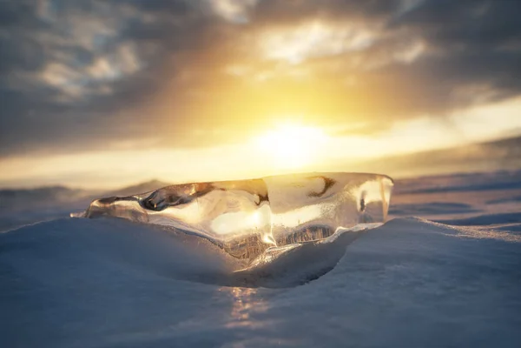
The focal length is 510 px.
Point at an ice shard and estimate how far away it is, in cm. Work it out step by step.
Pixel: (260, 210)
Endpoints: (75, 215), (387, 204)
Apparent span = √((387 − 75)² + (215 − 204)²) = 312 px
Real span ≈ 35.0 cm
Depth = focal length × real span / apparent span = 510 × 35.0 / 312 = 57.2 cm
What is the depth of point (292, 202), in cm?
58.8
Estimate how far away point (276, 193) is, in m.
0.581
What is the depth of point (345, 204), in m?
0.601
